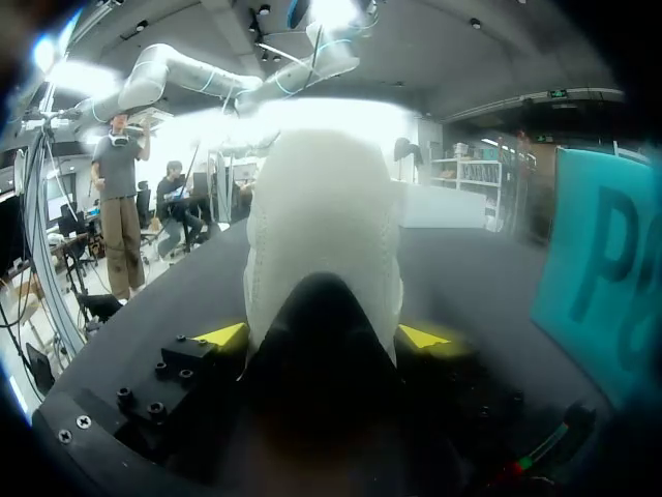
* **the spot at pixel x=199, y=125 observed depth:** 357 cm
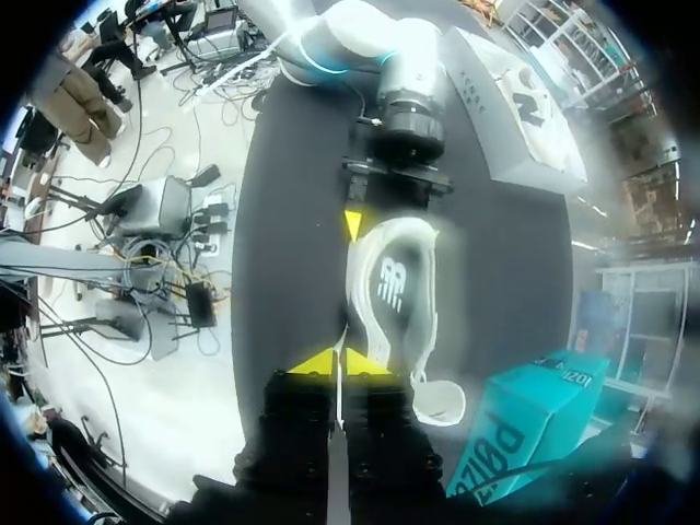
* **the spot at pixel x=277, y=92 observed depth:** 30 cm
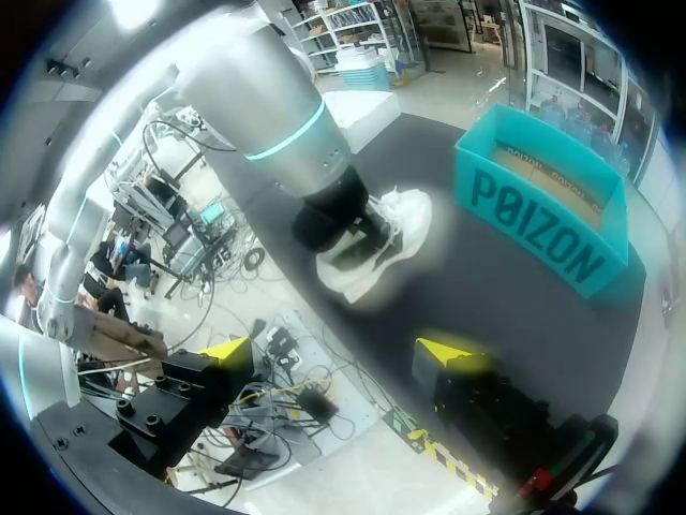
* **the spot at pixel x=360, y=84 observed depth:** 216 cm
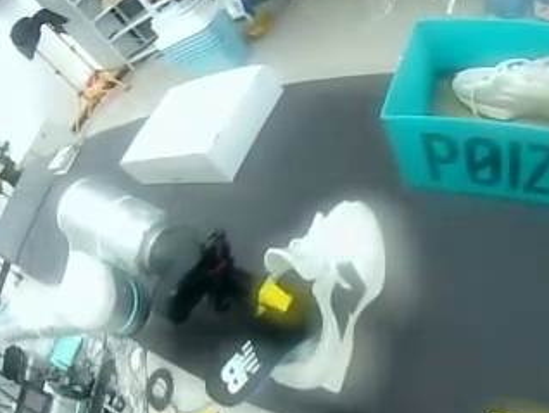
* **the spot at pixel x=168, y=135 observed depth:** 88 cm
